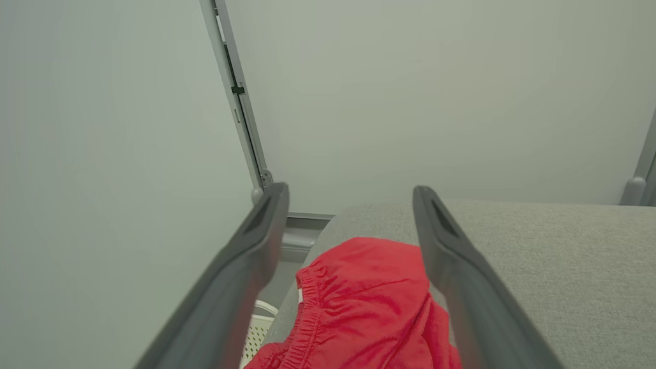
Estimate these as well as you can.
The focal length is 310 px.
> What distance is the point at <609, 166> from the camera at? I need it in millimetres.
Somewhere near 692 mm.
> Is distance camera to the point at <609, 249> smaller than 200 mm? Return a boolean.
False
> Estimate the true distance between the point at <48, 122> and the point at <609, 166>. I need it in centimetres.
106.7 cm or so.
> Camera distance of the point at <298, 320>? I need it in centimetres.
29.5 cm, roughly.
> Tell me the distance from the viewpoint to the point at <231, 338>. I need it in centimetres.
That's 6.7 cm.
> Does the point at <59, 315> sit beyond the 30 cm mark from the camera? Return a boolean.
True
